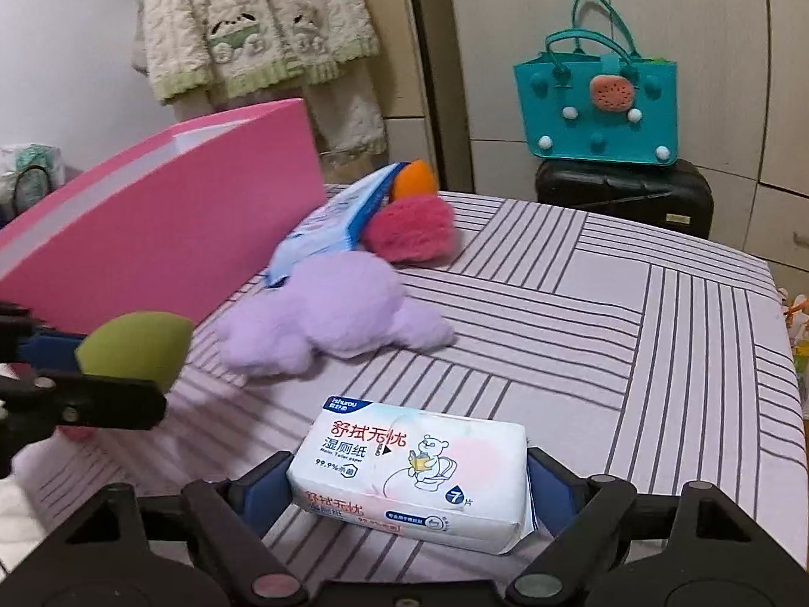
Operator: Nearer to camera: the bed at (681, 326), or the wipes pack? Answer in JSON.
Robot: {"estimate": "wipes pack"}
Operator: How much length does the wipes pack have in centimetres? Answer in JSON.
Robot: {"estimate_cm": 7.5}
